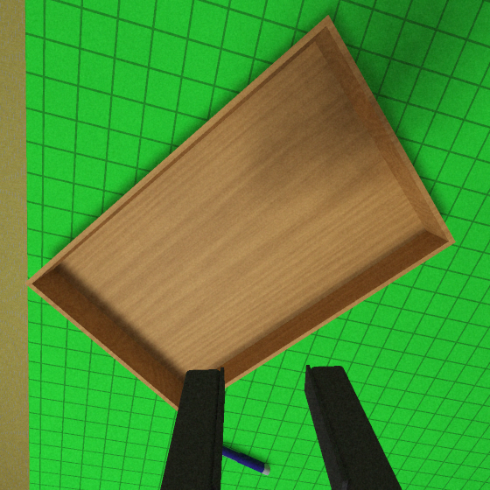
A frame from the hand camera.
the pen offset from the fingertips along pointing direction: 13.0 cm
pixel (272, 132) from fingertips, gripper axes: Right by 1.6 cm / up by 10.0 cm / forward by 13.1 cm
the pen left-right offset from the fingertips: Left by 0.4 cm
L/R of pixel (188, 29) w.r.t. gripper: Left
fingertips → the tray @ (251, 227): 13.5 cm
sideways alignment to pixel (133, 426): Left by 12.5 cm
